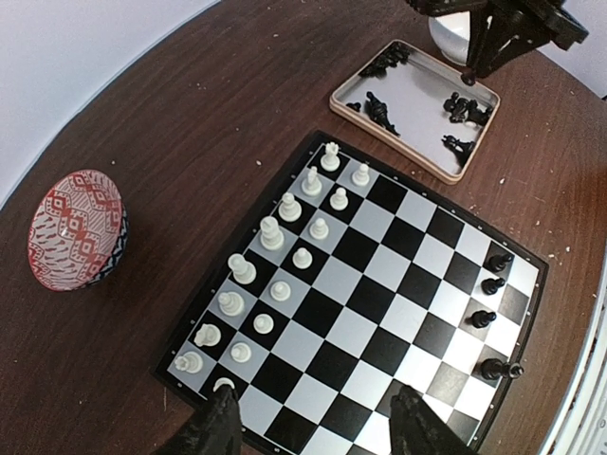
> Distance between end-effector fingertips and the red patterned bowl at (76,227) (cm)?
31.4cm
